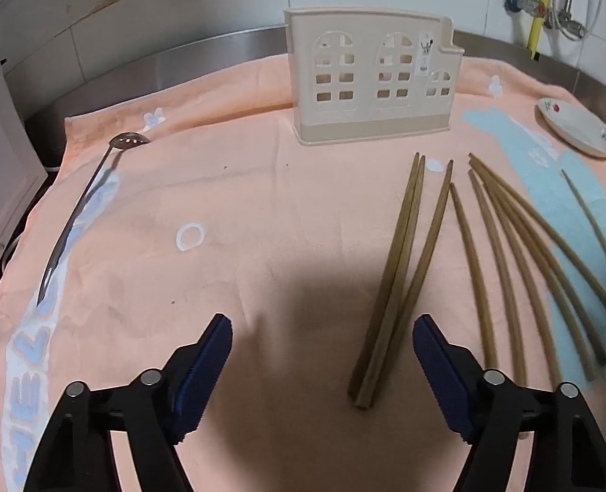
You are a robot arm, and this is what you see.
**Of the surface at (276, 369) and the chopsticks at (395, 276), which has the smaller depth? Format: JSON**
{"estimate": "surface at (276, 369)"}

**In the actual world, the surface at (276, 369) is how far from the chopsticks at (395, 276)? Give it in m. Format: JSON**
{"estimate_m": 0.093}

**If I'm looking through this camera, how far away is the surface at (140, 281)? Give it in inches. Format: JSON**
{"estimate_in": 7.5}

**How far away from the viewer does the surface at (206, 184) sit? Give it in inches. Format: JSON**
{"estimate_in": 10.0}

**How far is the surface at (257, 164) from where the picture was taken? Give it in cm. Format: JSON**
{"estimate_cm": 27.0}

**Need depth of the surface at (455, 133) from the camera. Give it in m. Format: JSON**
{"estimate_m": 0.300}

